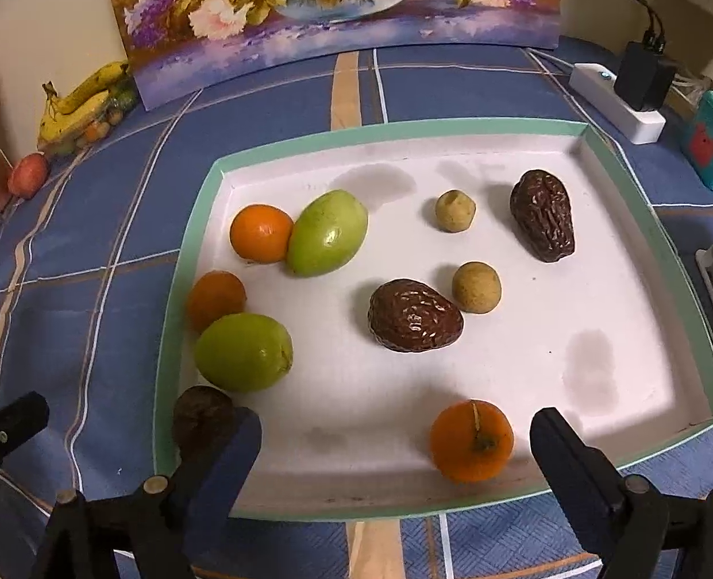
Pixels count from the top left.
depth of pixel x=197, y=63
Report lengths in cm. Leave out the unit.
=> 36.6
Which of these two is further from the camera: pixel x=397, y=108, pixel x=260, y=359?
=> pixel x=397, y=108
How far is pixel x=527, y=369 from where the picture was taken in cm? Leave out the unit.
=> 15.7
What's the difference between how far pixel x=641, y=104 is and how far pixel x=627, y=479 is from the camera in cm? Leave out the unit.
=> 15.4
